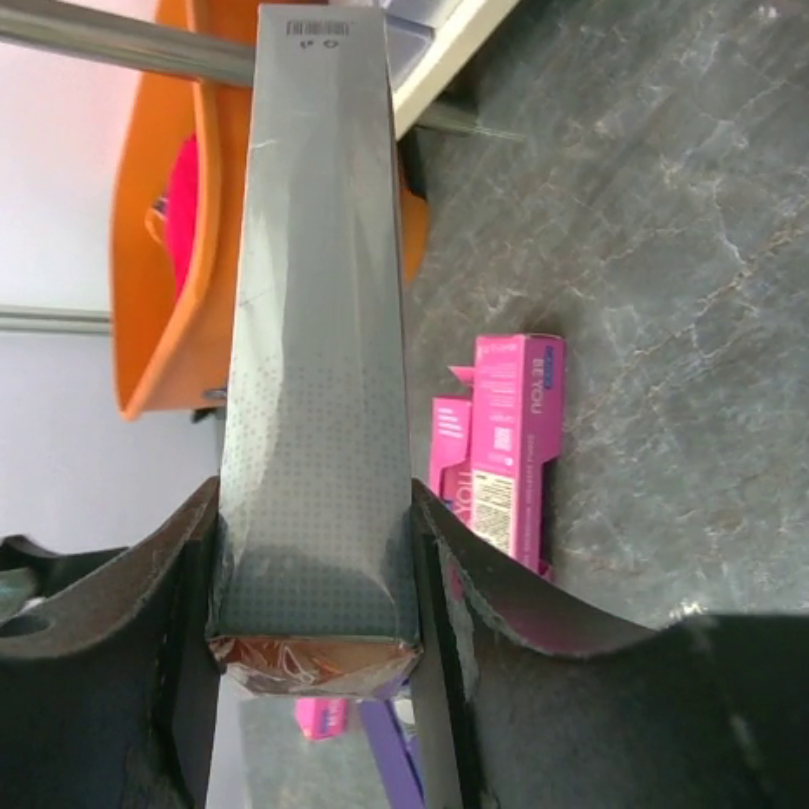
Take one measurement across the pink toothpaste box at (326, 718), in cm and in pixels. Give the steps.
Real size ~ 4.5 cm
Edge pixels: (295, 718), (346, 718)
Size in the image = 346 - 295 = 51 px
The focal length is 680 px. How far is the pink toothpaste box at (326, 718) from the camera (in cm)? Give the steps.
Depth = focal length * real size / size in the image = 680 * 4.5 / 51 = 60.0 cm
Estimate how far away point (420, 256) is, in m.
0.487
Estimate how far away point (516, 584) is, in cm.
8.7
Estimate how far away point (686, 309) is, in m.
0.296
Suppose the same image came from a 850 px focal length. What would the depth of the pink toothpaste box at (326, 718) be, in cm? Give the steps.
Depth = focal length * real size / size in the image = 850 * 4.5 / 51 = 75.0 cm
